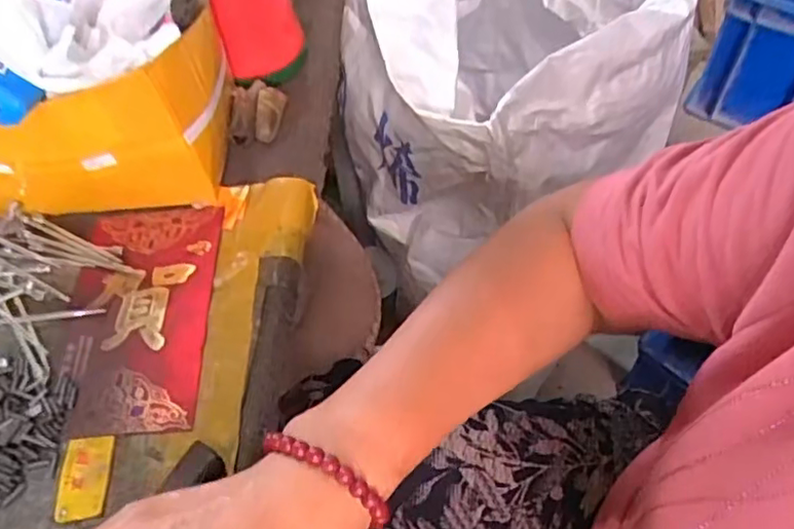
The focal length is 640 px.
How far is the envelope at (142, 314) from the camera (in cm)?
38.9
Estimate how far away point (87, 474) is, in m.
0.334
